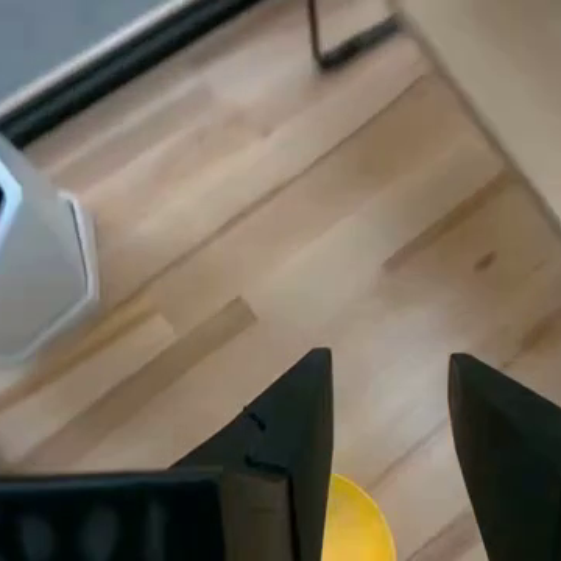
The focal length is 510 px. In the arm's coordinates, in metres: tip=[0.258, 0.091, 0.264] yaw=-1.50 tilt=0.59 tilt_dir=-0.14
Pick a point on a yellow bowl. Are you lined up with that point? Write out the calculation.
Yellow bowl: pixel (356, 530)
Going straight down, the gripper lands at: (319, 394)
Error right in the image ≈ 0.023 m
Error up in the image ≈ -0.087 m
Image right, in the arm's axes = (cos(yaw), sin(yaw)) = (cos(-1.50), sin(-1.50)) = (0.071, -0.997)
Image up, in the arm's axes = (-sin(yaw), cos(yaw)) = (0.997, 0.071)
Move = error right × image right + error up × image up = 0.023 × (0.071, -0.997) + (-0.087) × (0.997, 0.071) = (-0.085, -0.029) m
New position = tip + move = (0.258, 0.091) + (-0.085, -0.029) = (0.173, 0.062) m
Distance to move = √((-0.085)² + (-0.029)²) = 0.090 m
Lined up (within 0.02 m)? 0.090 ≥ 0.02, so no
